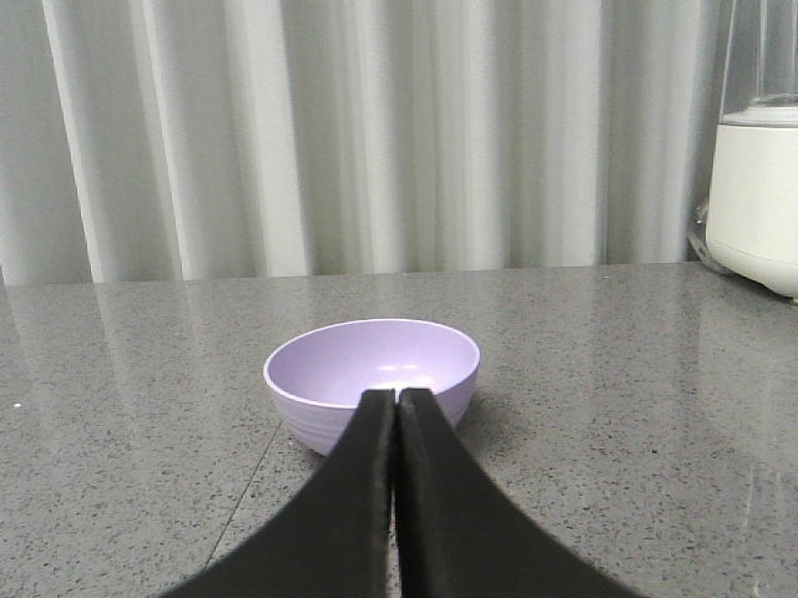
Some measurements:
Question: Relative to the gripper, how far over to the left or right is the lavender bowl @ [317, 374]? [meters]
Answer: 0.052 left

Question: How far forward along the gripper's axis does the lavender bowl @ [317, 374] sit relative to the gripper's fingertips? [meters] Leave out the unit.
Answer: 0.268

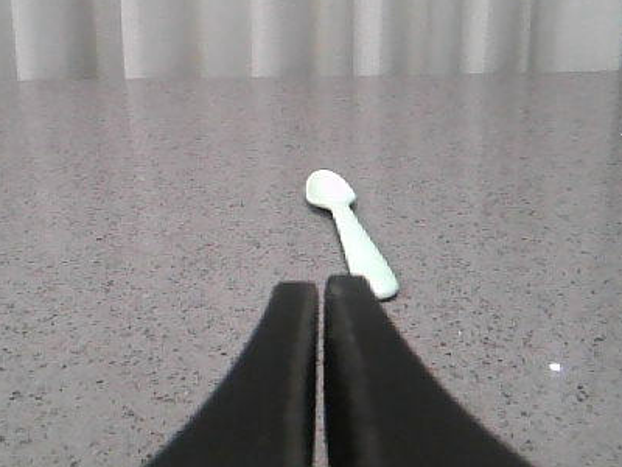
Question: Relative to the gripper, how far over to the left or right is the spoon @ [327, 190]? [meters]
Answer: 0.012 right

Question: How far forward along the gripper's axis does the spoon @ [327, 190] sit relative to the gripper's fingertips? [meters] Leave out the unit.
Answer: 0.352

